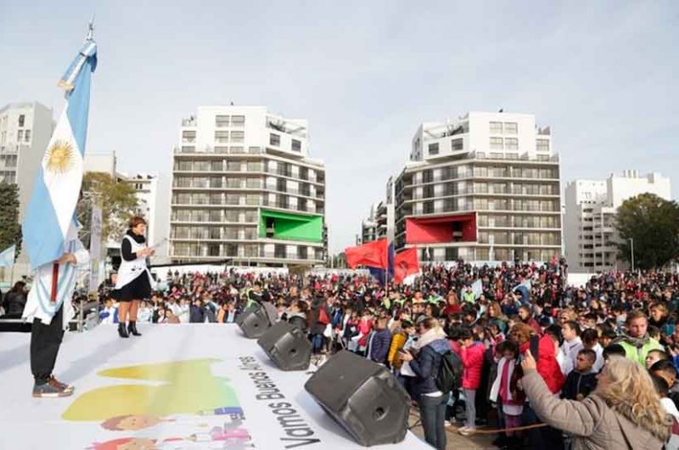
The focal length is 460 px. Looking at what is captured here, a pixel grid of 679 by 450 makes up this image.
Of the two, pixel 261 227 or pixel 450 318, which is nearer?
pixel 450 318

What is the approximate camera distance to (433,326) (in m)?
5.52

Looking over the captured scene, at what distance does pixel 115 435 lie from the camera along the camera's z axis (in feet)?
8.77

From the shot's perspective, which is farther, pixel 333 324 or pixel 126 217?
pixel 126 217

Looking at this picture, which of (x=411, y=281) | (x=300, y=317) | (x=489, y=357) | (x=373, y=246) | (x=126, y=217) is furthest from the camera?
(x=126, y=217)

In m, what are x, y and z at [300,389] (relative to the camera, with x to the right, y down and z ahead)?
(-0.32, 1.35, 3.79)

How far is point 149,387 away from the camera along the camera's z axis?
3.81m

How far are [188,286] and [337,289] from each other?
1132 cm

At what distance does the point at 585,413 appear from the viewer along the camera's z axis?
8.36 ft

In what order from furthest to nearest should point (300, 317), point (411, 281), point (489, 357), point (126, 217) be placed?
point (126, 217), point (411, 281), point (300, 317), point (489, 357)

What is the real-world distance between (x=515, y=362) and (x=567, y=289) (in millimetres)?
19574

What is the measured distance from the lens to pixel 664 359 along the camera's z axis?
4461 millimetres

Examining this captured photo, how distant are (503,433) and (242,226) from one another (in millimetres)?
57088

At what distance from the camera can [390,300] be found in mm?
15727

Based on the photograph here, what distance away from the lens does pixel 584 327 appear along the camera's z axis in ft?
25.1

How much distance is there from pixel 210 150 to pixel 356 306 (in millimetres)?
55442

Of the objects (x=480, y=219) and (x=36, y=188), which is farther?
(x=480, y=219)

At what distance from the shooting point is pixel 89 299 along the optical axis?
11281 millimetres

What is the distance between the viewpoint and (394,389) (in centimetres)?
282

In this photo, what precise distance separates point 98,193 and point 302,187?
30.1 m

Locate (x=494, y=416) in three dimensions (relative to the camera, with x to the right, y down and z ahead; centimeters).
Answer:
(265, 328, 791)

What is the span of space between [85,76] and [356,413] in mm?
3631

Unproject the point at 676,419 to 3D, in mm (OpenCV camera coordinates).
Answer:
(2841, 1645, 3900)
